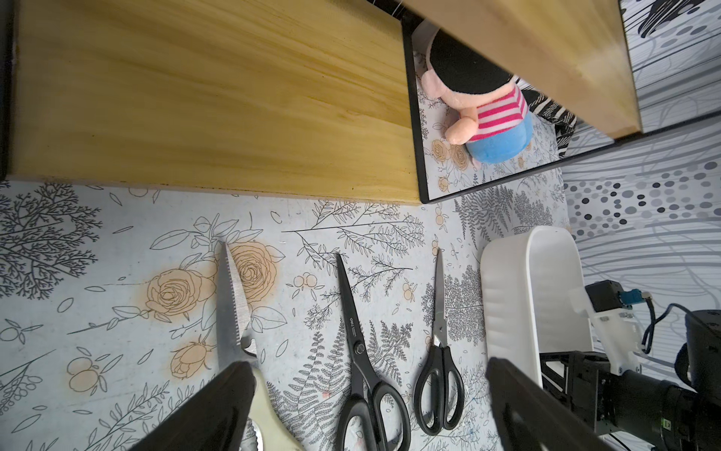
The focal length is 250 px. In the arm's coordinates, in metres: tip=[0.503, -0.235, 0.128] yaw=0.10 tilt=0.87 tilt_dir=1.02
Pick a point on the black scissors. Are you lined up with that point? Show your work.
Black scissors: at (356, 407)
Where the gripper would land if it went straight down: (275, 326)
Error right in the picture: about 0.066 m
Error up in the picture: about -0.064 m
Picture right, in the arm's axes = (cos(yaw), sin(yaw)) = (cos(0.10), sin(0.10)) = (0.995, 0.100)
Picture up, in the arm's axes = (-sin(yaw), cos(yaw)) = (-0.100, 0.995)
Move = error right * picture right + error up * picture up = 0.066 * (0.995, 0.100) + (-0.064) * (-0.100, 0.995) = (0.072, -0.057) m
Goal = tip + move = (0.503, -0.235) + (0.072, -0.057) = (0.575, -0.292) m
Length of the move = sqrt(0.072^2 + (-0.057)^2) = 0.092 m
Lined up (within 0.02 m)? 0.092 >= 0.02, so no
